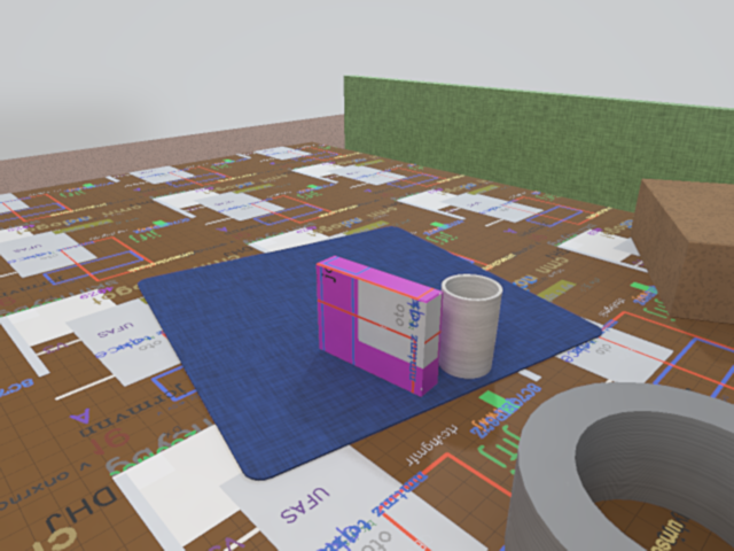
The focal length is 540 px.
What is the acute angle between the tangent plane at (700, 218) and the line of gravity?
About 90 deg.
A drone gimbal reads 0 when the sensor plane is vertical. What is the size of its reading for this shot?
About 25 deg.
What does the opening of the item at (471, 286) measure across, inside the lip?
About 1.2in.
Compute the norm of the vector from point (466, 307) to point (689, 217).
About 8.9in.
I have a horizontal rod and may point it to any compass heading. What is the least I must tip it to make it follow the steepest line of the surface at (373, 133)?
About 90 deg.
